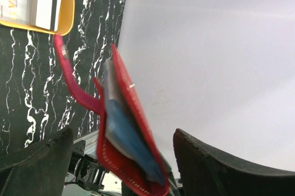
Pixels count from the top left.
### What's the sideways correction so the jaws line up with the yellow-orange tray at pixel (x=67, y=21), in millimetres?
122 millimetres to the left

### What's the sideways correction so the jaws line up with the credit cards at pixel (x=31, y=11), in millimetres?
171 millimetres to the left

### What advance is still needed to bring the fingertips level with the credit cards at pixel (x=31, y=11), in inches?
approximately 10.7 inches

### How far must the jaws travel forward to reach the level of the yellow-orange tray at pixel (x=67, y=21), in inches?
approximately 12.4 inches

